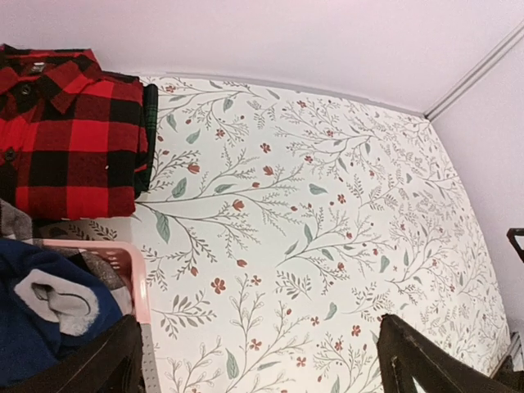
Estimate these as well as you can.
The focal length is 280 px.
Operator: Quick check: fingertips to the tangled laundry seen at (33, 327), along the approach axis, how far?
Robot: It's 19 mm.
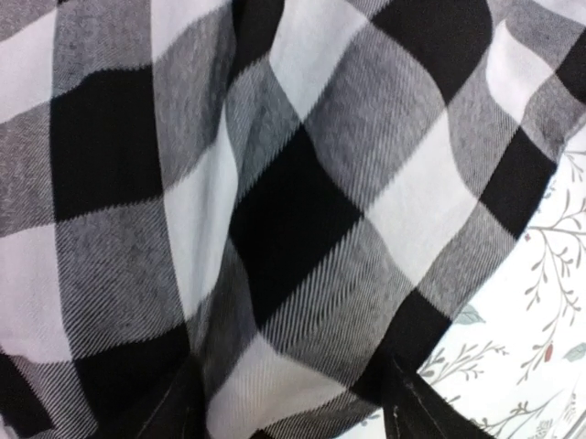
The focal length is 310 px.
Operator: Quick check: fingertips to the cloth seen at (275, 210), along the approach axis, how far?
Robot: It's 18 mm.
